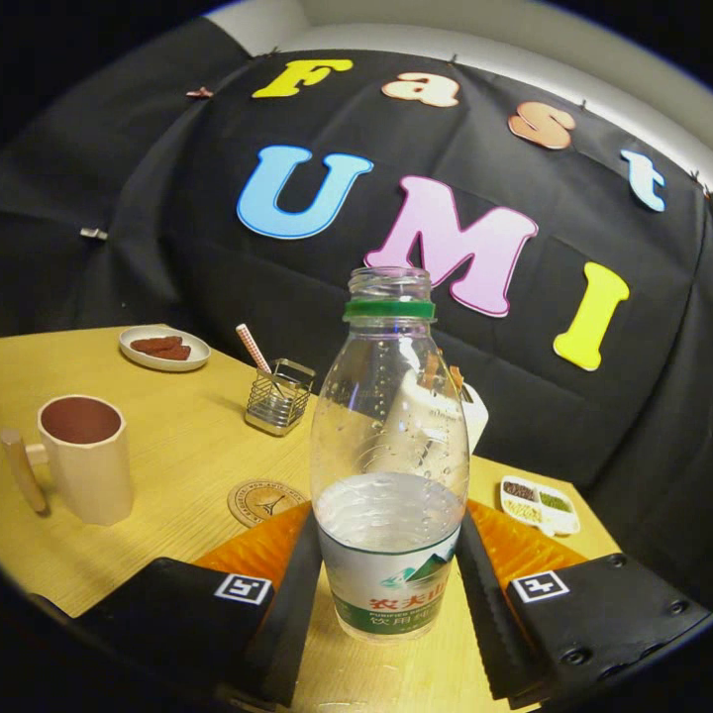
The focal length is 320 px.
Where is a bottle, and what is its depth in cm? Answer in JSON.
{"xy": [389, 478], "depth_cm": 9.9}
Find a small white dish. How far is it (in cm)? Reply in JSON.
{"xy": [156, 330], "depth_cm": 63.1}
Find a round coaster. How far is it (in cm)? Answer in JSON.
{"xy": [261, 498], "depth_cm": 28.2}
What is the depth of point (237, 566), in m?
0.079
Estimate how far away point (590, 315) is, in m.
0.665
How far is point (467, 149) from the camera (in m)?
0.616
